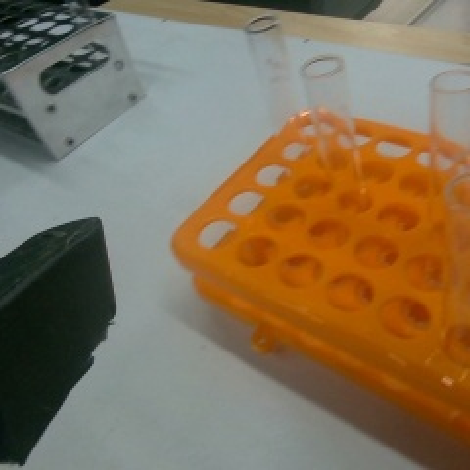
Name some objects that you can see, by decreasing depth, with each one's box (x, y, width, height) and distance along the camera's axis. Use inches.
- clear glass test tube: [245, 14, 55, 119], 7.2 in
- clear glass test tube: [300, 55, 68, 153], 5.7 in

